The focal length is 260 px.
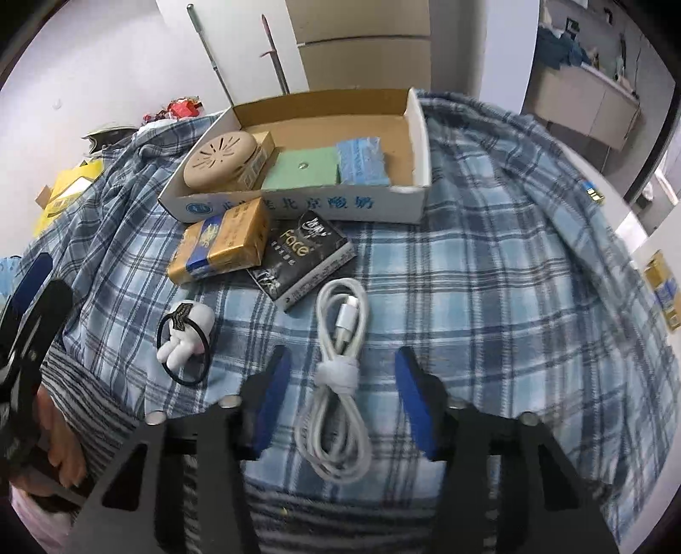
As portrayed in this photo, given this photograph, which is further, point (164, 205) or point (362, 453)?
point (164, 205)

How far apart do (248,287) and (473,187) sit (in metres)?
0.209

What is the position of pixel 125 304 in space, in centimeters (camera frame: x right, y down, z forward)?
(-21.7, 2.0, 20.0)

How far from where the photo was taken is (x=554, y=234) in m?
0.160

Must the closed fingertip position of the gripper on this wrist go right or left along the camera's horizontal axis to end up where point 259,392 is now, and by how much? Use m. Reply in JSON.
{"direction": "left", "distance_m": 0.029}

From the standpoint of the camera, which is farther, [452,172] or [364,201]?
[452,172]

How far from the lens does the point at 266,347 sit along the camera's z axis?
0.162 metres

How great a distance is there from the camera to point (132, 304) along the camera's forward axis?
0.649 ft

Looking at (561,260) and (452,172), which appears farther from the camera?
(452,172)

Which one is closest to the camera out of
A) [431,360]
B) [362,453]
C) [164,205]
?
[362,453]

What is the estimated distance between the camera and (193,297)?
188 mm

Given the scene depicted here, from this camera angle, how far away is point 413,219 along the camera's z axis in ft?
0.605

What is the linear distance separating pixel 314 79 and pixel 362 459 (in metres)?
1.205

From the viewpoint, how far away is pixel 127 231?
237mm

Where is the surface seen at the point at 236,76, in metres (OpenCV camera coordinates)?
(-0.655, -1.318, 1.166)

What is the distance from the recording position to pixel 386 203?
0.572ft

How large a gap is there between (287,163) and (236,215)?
95 millimetres

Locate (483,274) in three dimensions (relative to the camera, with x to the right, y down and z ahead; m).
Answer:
(0.101, -0.007, 0.165)

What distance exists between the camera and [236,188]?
21.5 centimetres

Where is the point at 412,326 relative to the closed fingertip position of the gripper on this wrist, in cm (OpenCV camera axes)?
(4.4, -1.1, 2.8)

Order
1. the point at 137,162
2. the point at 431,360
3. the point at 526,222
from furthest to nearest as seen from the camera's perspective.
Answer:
the point at 137,162
the point at 526,222
the point at 431,360

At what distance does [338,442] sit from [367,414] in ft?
0.079

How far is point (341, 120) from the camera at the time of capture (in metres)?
0.272

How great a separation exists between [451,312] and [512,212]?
11.3 centimetres

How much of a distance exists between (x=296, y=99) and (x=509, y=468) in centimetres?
37.0

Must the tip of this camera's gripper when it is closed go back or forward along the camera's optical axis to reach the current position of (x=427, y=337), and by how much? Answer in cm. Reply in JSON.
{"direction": "forward", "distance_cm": 2.4}

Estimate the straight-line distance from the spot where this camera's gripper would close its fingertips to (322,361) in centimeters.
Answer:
2.4
